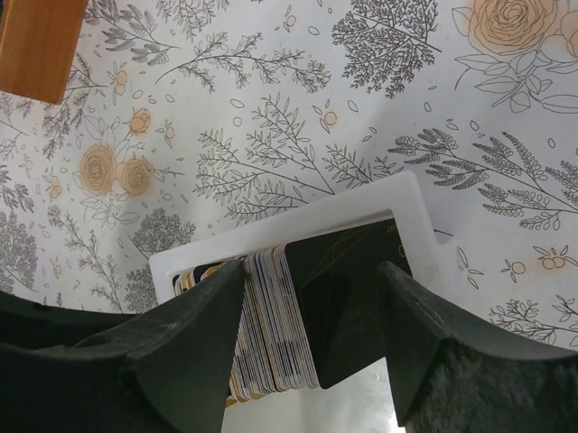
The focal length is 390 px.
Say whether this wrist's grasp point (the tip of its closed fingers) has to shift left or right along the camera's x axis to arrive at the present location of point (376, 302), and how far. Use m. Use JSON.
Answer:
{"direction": "right", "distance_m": 0.025}

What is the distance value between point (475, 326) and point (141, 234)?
0.823ft

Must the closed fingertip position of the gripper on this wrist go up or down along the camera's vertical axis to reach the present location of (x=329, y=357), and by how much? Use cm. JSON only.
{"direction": "down", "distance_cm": 3.1}

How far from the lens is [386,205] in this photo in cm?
12.7

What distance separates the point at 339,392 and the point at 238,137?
0.163 meters

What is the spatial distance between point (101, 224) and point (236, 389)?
0.203 metres

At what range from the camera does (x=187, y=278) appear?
6.54 inches

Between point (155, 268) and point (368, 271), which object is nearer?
point (368, 271)

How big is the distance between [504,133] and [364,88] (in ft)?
0.244

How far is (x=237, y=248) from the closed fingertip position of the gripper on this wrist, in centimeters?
2.9

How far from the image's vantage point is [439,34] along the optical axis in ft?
0.628

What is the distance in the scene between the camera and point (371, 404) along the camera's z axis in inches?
8.27

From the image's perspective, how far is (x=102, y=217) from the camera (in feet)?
0.998

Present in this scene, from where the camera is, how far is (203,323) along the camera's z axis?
3.78 inches

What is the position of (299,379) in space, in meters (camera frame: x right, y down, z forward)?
(0.004, 0.060, 0.142)

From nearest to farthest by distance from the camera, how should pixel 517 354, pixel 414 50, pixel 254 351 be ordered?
1. pixel 517 354
2. pixel 254 351
3. pixel 414 50

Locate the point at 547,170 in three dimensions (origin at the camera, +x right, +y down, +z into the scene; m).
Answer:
(0.118, -0.021, 0.171)

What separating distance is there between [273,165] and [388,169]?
7.0 cm

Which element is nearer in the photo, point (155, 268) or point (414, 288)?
point (414, 288)

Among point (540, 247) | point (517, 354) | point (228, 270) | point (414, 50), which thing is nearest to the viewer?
point (517, 354)

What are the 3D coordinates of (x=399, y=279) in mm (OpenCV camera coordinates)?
(34, 19, 118)

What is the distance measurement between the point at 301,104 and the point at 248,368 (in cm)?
14.7

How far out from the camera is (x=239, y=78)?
245 mm

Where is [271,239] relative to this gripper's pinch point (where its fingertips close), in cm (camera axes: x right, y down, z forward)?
(-1.4, -1.1, -0.2)

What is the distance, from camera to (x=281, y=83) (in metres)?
0.232

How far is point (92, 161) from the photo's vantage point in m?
0.308

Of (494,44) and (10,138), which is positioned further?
(10,138)
